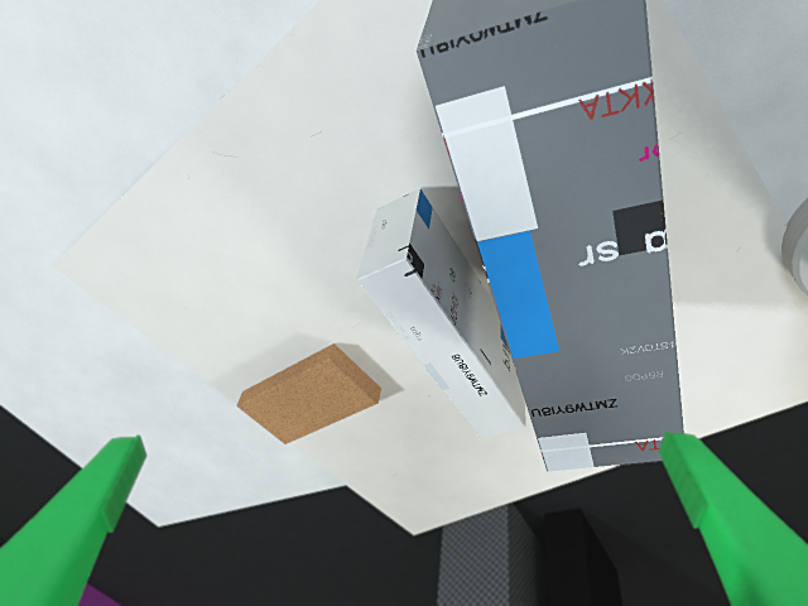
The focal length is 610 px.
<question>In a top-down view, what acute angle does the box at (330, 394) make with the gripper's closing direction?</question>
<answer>38°.</answer>
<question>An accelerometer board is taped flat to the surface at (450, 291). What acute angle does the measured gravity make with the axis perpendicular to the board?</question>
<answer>90°.</answer>
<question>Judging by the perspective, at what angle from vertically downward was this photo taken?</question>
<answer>40°.</answer>
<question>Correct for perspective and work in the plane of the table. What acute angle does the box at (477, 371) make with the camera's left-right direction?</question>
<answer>58°.</answer>
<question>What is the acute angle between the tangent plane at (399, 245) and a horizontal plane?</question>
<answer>90°.</answer>
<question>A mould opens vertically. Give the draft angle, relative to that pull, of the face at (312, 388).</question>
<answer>90°.</answer>
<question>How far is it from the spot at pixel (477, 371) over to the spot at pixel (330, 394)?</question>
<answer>16 centimeters.</answer>
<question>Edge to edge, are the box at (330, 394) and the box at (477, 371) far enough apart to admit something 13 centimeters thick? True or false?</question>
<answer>False.</answer>
